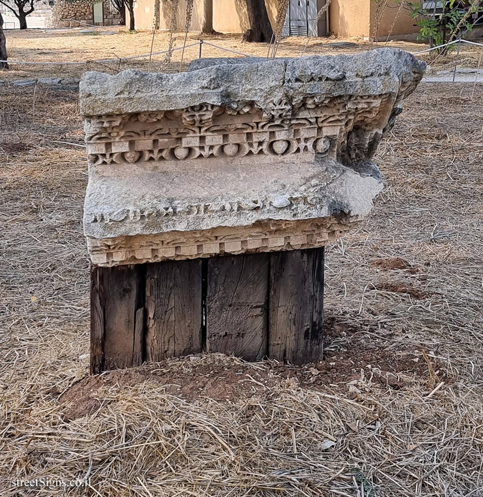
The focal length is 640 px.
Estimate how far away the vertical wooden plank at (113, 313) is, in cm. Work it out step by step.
Edge pixels: (117, 267), (117, 369)
Real size ≈ 36.1 cm
Size in the image = 369 - 267 = 102 px
Depth = focal length · real size / size in the image = 640 · 36.1 / 102 = 226.5 cm
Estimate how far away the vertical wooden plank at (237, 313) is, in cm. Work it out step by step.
Edge pixels: (247, 254), (245, 359)
Real size ≈ 38.6 cm
Size in the image = √((247 - 245)² + (359 - 254)²) = 105 px
Depth = focal length · real size / size in the image = 640 · 38.6 / 105 = 235.3 cm
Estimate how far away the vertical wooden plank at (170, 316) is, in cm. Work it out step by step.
Edge pixels: (173, 262), (173, 357)
Real size ≈ 34.1 cm
Size in the image = 357 - 262 = 95 px
Depth = focal length · real size / size in the image = 640 · 34.1 / 95 = 229.7 cm
